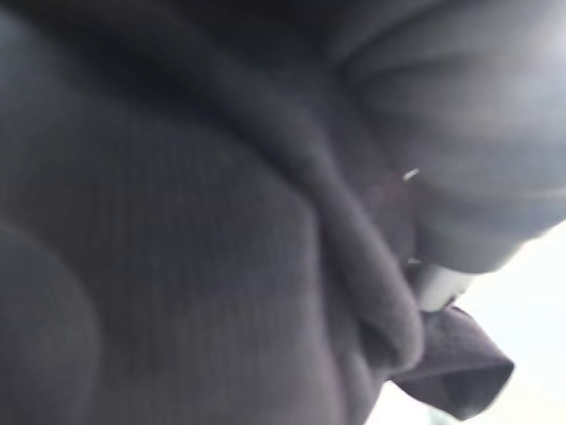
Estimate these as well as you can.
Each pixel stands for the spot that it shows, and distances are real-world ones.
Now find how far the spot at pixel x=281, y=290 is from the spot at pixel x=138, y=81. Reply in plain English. The real-world distance between the spot at pixel x=138, y=81 and the spot at pixel x=281, y=290 is approximately 6.1 centimetres.
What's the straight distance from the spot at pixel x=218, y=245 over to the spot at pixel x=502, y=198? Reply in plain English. The segment joining the spot at pixel x=218, y=245 and the spot at pixel x=502, y=198 has a length of 8.9 centimetres.
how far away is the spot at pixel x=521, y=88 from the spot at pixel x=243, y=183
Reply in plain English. In the real scene, the spot at pixel x=243, y=183 and the spot at pixel x=521, y=88 are separated by 7.3 centimetres, point to point.
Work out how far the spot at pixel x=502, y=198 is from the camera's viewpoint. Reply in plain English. The spot at pixel x=502, y=198 is at a depth of 8.8 centimetres.
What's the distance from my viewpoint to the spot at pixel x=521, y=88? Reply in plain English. The camera is separated from the spot at pixel x=521, y=88 by 6.9 centimetres.
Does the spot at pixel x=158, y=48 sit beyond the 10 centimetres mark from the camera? Nope
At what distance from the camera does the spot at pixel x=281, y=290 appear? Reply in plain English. From the lens, the spot at pixel x=281, y=290 is about 6.7 centimetres away.
